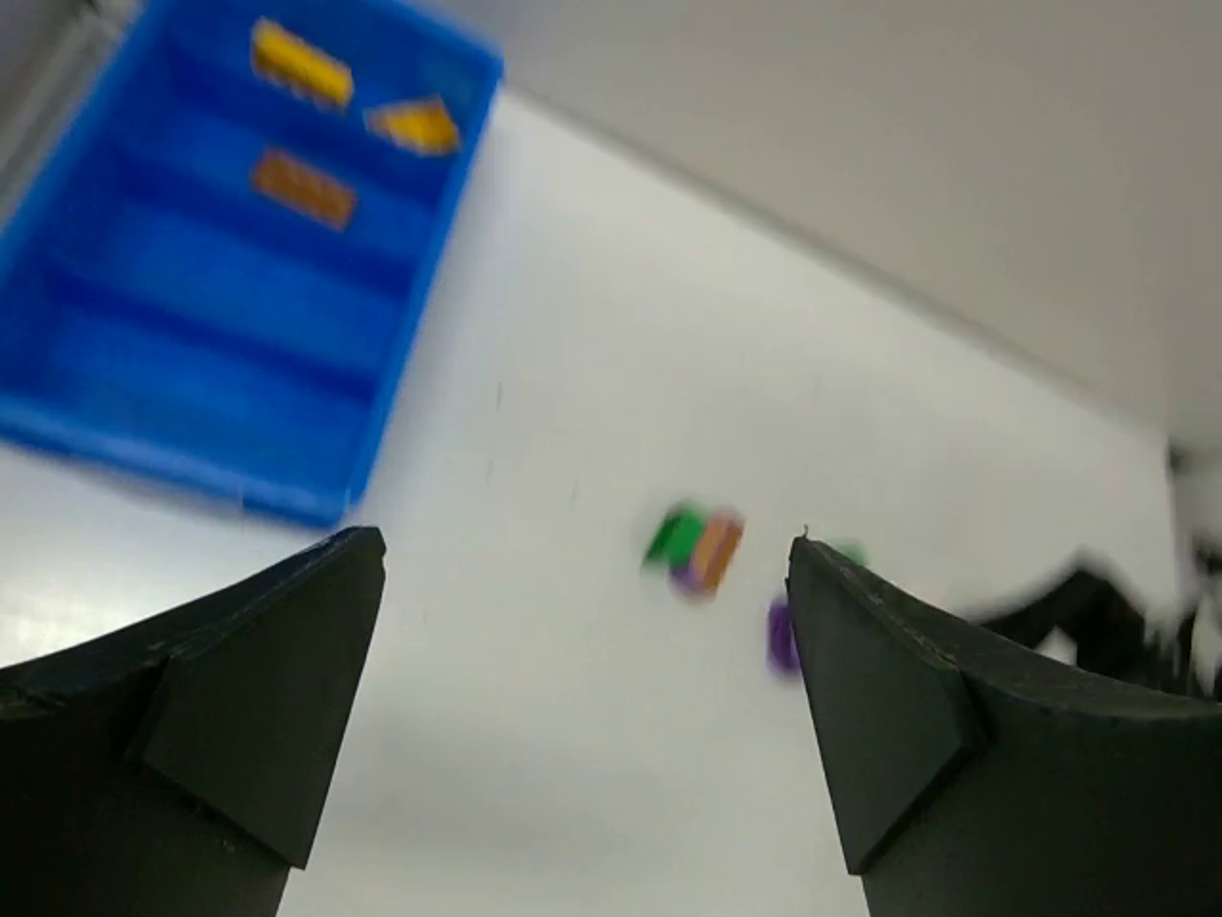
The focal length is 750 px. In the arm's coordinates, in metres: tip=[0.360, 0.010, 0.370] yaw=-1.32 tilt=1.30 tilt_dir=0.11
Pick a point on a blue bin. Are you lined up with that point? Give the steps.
Blue bin: pixel (201, 339)
Where the gripper would land if it went straight down: (335, 690)
Gap right in the image ≈ -0.108 m
Gap up in the image ≈ 0.197 m
Image right, in the arm's axes = (cos(yaw), sin(yaw)) = (cos(-1.32), sin(-1.32)) = (0.248, -0.969)
Image up, in the arm's axes = (-sin(yaw), cos(yaw)) = (0.969, 0.248)
Move = gap right × image right + gap up × image up = -0.108 × (0.248, -0.969) + 0.197 × (0.969, 0.248) = (0.164, 0.154) m
Goal = tip + move = (0.360, 0.010) + (0.164, 0.154) = (0.524, 0.164) m
Distance to move = √(0.164² + 0.154²) = 0.225 m
Lined up (within 0.02 m)? 0.225 ≥ 0.02, so no
